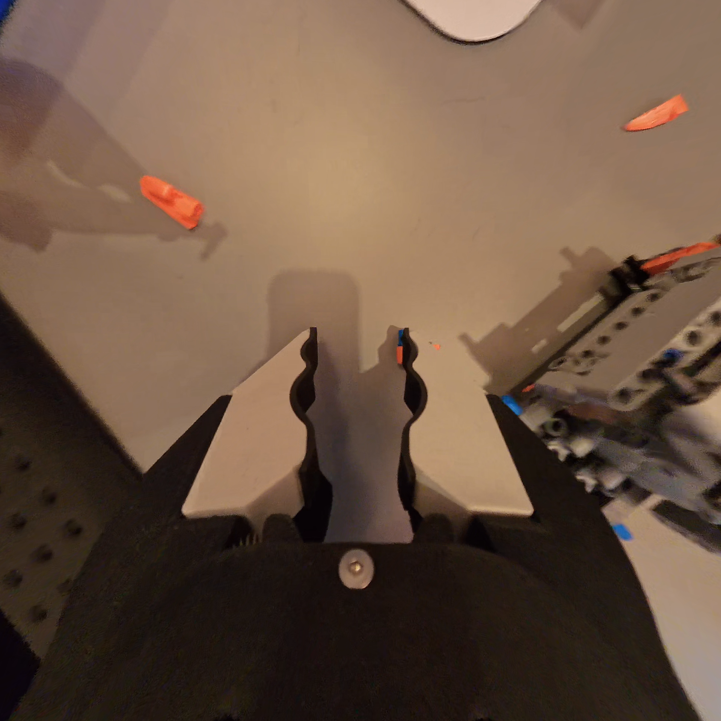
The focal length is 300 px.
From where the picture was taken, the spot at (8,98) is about 17.1 cm away.
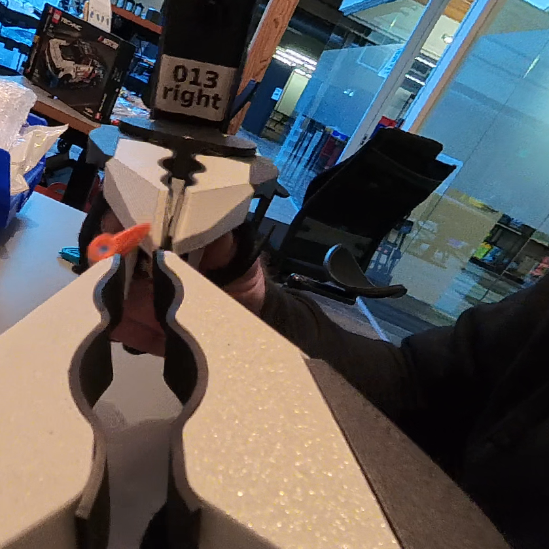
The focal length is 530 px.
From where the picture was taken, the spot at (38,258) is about 51.8 cm away.
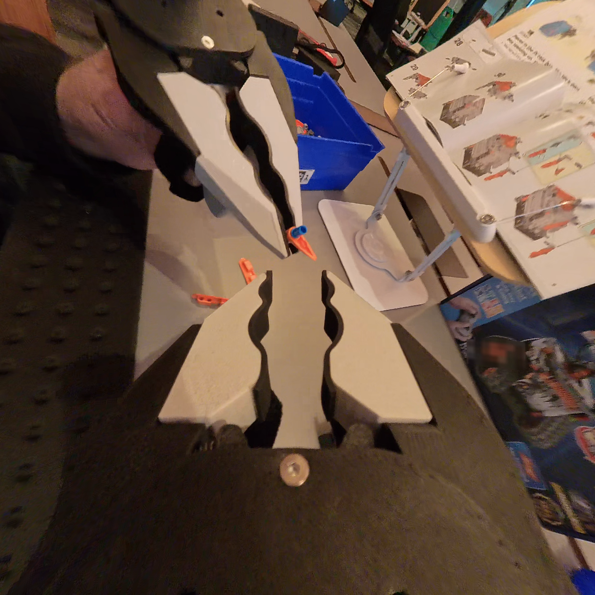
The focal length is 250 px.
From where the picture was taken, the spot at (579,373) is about 28.6 cm away.
